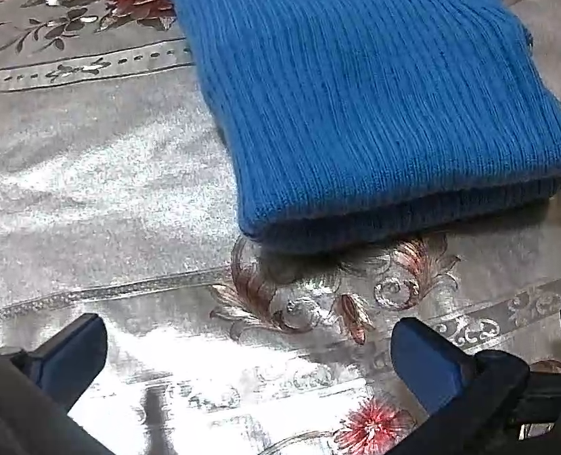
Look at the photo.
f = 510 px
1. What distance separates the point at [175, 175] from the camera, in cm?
24.0 centimeters.
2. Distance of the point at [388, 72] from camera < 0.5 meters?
Yes.
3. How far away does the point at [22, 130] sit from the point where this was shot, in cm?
25.8 centimeters.
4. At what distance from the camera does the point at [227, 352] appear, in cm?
19.1 centimeters.
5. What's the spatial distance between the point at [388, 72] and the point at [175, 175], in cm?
11.1 centimeters.
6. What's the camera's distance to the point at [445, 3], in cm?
23.7 centimeters.
